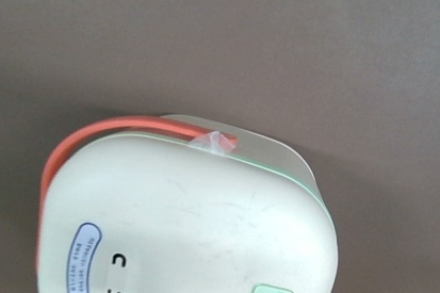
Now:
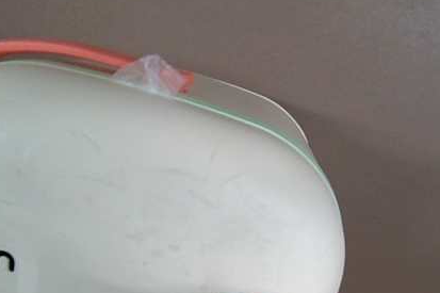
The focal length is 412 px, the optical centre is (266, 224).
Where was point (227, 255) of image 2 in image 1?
[261, 256]
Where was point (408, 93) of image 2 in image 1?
[391, 136]
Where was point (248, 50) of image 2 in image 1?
[268, 105]
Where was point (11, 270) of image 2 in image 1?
[123, 266]
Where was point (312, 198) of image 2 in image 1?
[316, 220]
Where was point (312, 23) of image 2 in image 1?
[317, 86]
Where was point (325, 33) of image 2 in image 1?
[327, 93]
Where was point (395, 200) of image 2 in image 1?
[384, 219]
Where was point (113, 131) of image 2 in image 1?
[193, 180]
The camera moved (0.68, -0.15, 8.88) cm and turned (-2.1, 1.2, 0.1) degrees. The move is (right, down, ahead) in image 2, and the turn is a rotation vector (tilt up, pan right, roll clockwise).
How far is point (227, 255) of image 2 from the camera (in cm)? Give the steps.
Same point in image 1: (261, 256)
Lens distortion: small
With the camera's turn undone = (261, 256) rotated by (2.1, -1.2, -0.1) degrees = (252, 241)
Disparity in x = 252 - 227 = 25 px
Pixels from centre = 252 - 266 = -14 px
Depth = (focal length * move right - pixels from centre * move ahead) / disparity = (412 * 0.68 - (-14) * 8.88) / 25 = (280.16 - (-124.32)) / 25 = 404.48 / 25 = 16.2 cm
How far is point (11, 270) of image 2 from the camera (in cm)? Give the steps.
Same point in image 1: (123, 266)
Lens distortion: small
With the camera's turn undone = (123, 266) rotated by (2.1, -1.2, -0.1) degrees = (114, 251)
Disparity in x = 114 - 11 = 103 px
Pixels from centre = 114 - 266 = -152 px
Depth = (focal length * move right - pixels from centre * move ahead) / disparity = (412 * 0.68 - (-152) * 8.88) / 103 = (280.16 - (-1349.76)) / 103 = 1629.92 / 103 = 15.8 cm
